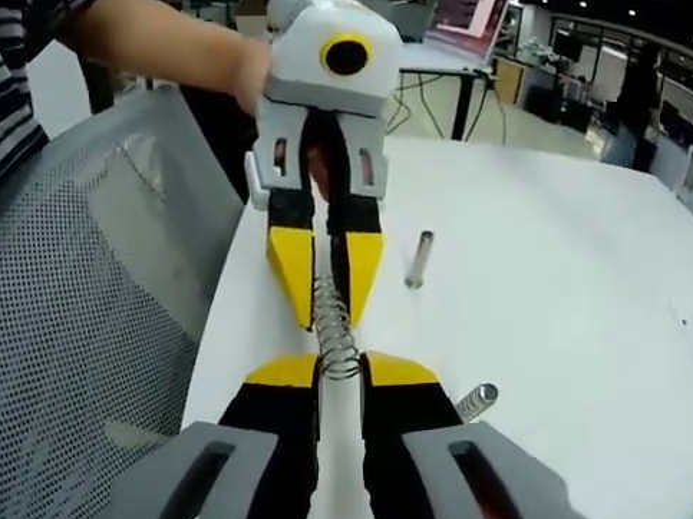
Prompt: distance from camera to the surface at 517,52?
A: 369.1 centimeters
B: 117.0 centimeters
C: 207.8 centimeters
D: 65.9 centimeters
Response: A: 369.1 centimeters

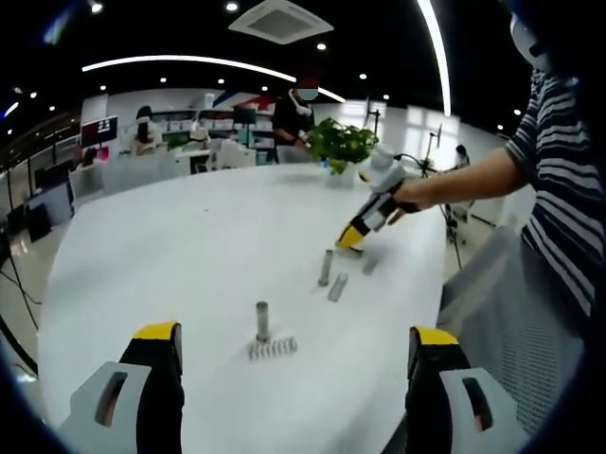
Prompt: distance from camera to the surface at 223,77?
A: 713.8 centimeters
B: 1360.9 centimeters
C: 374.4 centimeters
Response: C: 374.4 centimeters

